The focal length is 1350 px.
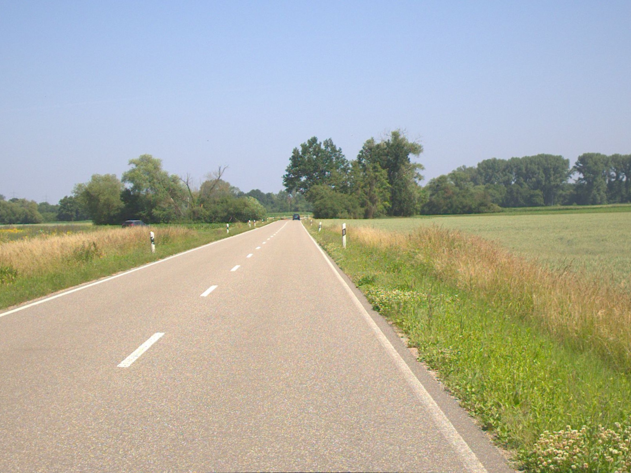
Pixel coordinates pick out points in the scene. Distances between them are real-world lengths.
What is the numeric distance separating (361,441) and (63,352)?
6.80 meters

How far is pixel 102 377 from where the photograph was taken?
12698mm

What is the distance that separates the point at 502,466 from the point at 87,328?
10.9 m

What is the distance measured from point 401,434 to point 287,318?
10.5 meters

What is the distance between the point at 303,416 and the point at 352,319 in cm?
951

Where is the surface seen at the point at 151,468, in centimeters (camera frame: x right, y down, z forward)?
(-99, 139, 815)

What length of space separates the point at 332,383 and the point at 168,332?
577 cm

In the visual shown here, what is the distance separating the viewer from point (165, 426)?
9.77 meters

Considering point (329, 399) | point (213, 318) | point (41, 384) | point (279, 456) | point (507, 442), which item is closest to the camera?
point (279, 456)

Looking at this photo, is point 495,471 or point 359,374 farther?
point 359,374

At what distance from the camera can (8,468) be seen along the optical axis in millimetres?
8214

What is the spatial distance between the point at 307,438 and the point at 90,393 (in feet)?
9.69

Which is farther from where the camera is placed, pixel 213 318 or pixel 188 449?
pixel 213 318

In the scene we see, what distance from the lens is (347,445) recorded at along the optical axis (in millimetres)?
8966

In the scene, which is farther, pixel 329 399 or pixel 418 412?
pixel 329 399

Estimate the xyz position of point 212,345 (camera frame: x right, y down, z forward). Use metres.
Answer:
(-1.21, 1.27, 15.81)

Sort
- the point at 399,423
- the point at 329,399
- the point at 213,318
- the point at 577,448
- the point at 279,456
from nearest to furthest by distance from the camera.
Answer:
the point at 577,448 → the point at 279,456 → the point at 399,423 → the point at 329,399 → the point at 213,318

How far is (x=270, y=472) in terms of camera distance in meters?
8.03

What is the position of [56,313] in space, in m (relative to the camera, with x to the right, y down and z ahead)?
(-4.06, 1.20, 21.20)

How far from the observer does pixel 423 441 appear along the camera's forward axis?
30.2 feet

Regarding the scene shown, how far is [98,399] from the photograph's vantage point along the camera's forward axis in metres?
11.3

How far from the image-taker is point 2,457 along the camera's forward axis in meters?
8.55

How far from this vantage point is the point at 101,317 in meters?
20.2
